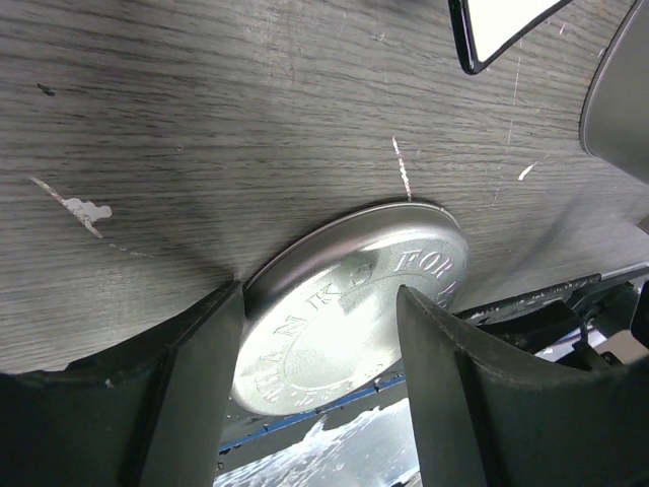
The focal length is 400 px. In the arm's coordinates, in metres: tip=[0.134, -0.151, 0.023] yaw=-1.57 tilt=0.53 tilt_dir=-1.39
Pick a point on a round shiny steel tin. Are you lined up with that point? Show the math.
Round shiny steel tin: at (320, 335)
Going straight down, the gripper lands at: (316, 287)
Gap right in the image ≈ 0.001 m
Gap up in the image ≈ -0.034 m
Image right, in the arm's axes = (cos(yaw), sin(yaw)) = (cos(-1.57), sin(-1.57)) = (0.001, -1.000)
Image up, in the arm's axes = (-sin(yaw), cos(yaw)) = (1.000, 0.001)
Move = gap right · image right + gap up · image up = 0.001 · (0.001, -1.000) + (-0.034) · (1.000, 0.001) = (-0.034, -0.001) m
Goal = tip + move = (0.134, -0.151) + (-0.034, -0.001) = (0.100, -0.152) m
Distance to move = √((-0.034)² + (-0.001)²) = 0.034 m
Lined up (within 0.02 m)? 0.034 ≥ 0.02, so no
